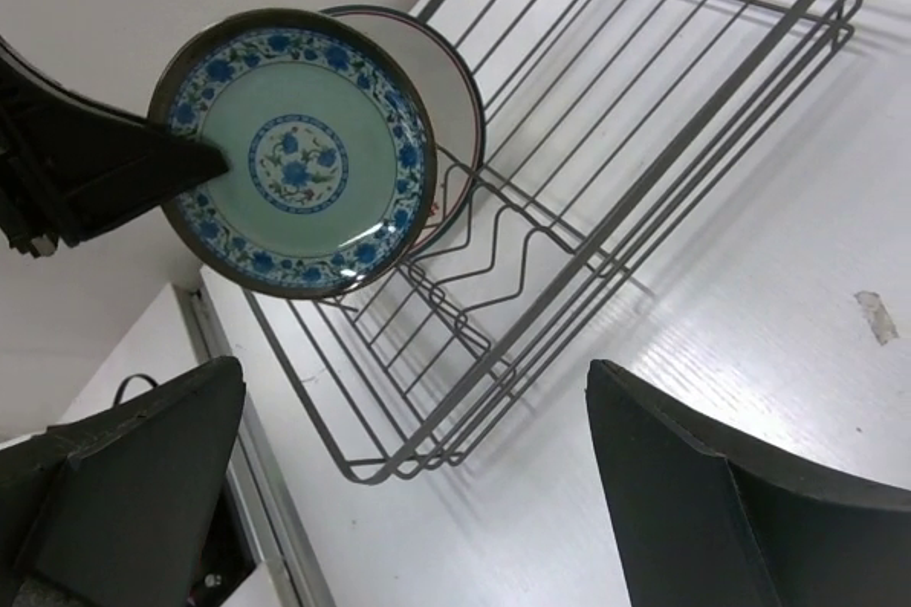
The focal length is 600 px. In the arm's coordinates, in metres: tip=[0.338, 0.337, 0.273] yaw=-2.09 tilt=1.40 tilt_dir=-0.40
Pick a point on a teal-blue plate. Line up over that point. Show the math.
Teal-blue plate: pixel (318, 123)
Going straight down, the gripper lands at: (684, 507)
Offset right in the image ≈ -0.101 m
Offset up in the image ≈ 0.174 m
Image right, in the arm's axes = (cos(yaw), sin(yaw)) = (cos(-2.09), sin(-2.09)) = (-0.496, -0.868)
Image up, in the arm's axes = (-sin(yaw), cos(yaw)) = (0.868, -0.496)
Move = offset right × image right + offset up × image up = -0.101 × (-0.496, -0.868) + 0.174 × (0.868, -0.496) = (0.201, 0.001) m
New position = tip + move = (0.338, 0.337) + (0.201, 0.001) = (0.539, 0.338) m
Distance to move = √(0.201² + 0.001²) = 0.201 m
Lined up to begin with (within 0.02 m)? 0.201 ≥ 0.02, so no
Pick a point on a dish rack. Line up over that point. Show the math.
Dish rack: pixel (633, 77)
Going straight down, the gripper lands at: (684, 507)
Offset right in the image ≈ 0.023 m (measured in the arm's xy plane; from this camera angle, the point appears left of the landing spot)
Offset up in the image ≈ 0.308 m
Image right, in the arm's axes = (cos(yaw), sin(yaw)) = (cos(-2.09), sin(-2.09)) = (-0.496, -0.868)
Image up, in the arm's axes = (-sin(yaw), cos(yaw)) = (0.868, -0.496)
Move = offset right × image right + offset up × image up = 0.023 × (-0.496, -0.868) + 0.308 × (0.868, -0.496) = (0.256, -0.173) m
New position = tip + move = (0.338, 0.337) + (0.256, -0.173) = (0.594, 0.164) m
Distance to move = √(0.256² + (-0.173)²) = 0.309 m
Lined up to begin with (within 0.02 m)? 0.309 ≥ 0.02, so no
